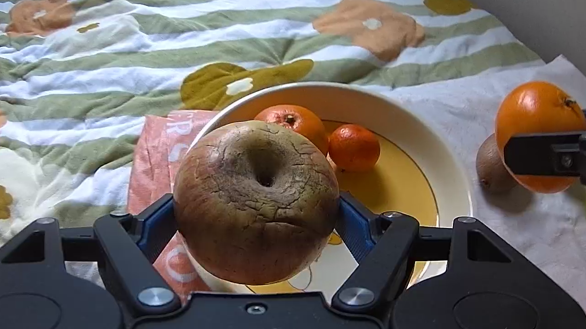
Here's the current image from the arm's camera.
Report the point-to-point distance between the medium orange at x=353, y=145 and the wrinkled brown apple at x=257, y=194. Answer in cm.
distance from the medium orange at x=353, y=145 to the wrinkled brown apple at x=257, y=194 is roughly 13.2 cm
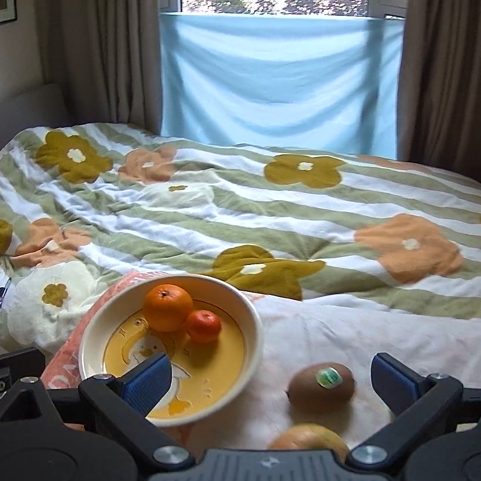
Report the point-to-point distance between the bowl at x=220, y=367 and the kiwi at x=326, y=386. Answer in cm.
distance from the bowl at x=220, y=367 to the kiwi at x=326, y=386 is roughly 11.3 cm
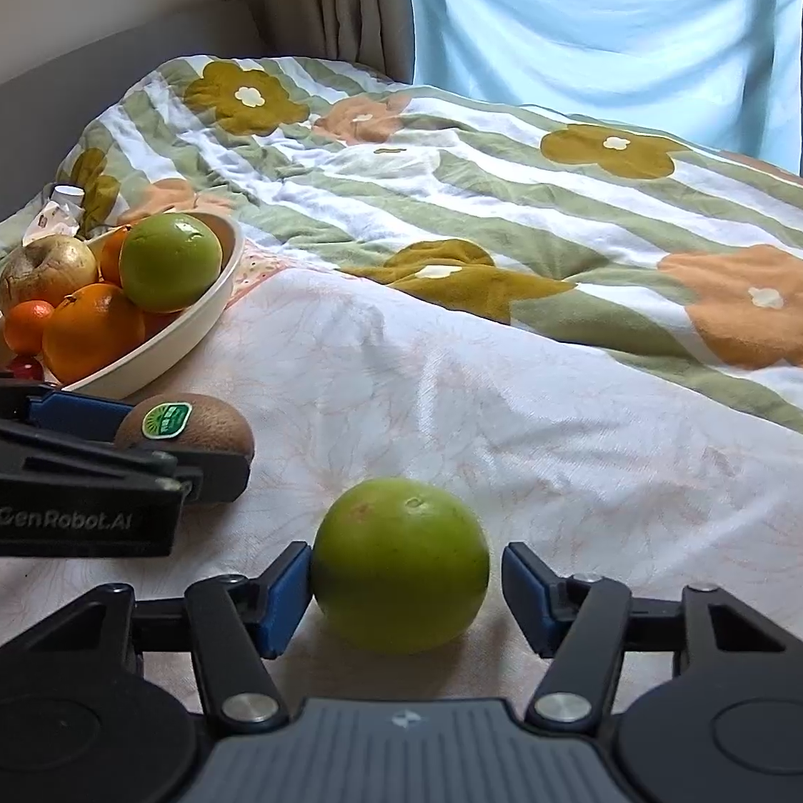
Report the point-to-point distance between the green fruit at x=398, y=569 and the fruit-filled bowl at x=148, y=360. Answer in cm.
distance from the green fruit at x=398, y=569 to the fruit-filled bowl at x=148, y=360 is roughly 18.1 cm
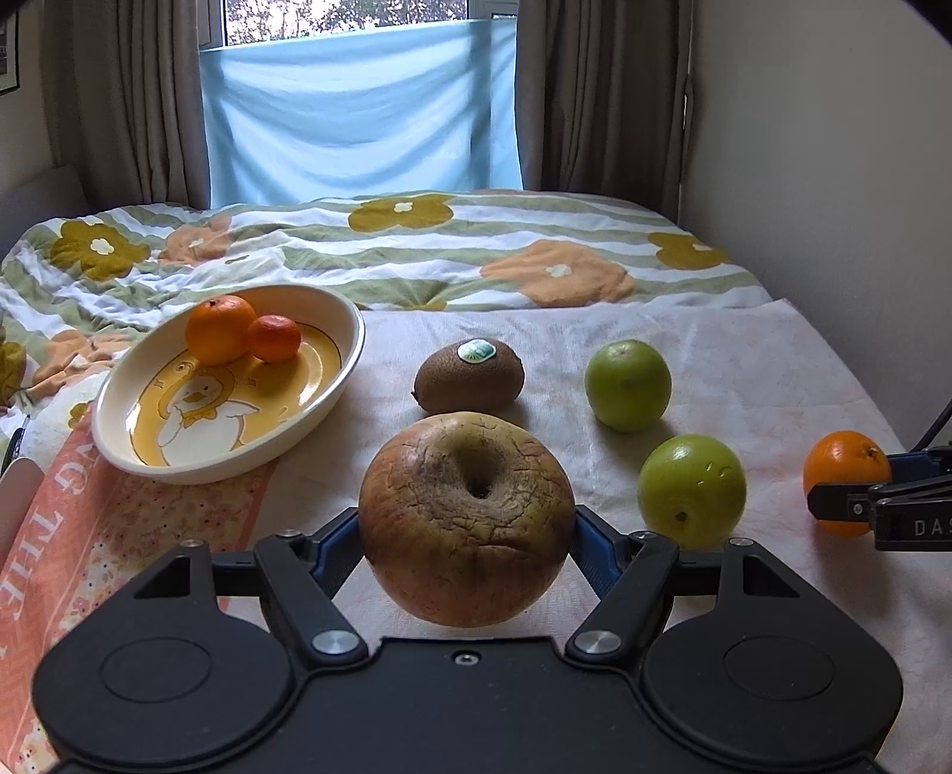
Report the point-to-point distance between the bowl at x=170, y=417 and the medium orange at x=216, y=328. Answer in cm.
distance from the bowl at x=170, y=417 to the medium orange at x=216, y=328 is roughly 6.9 cm
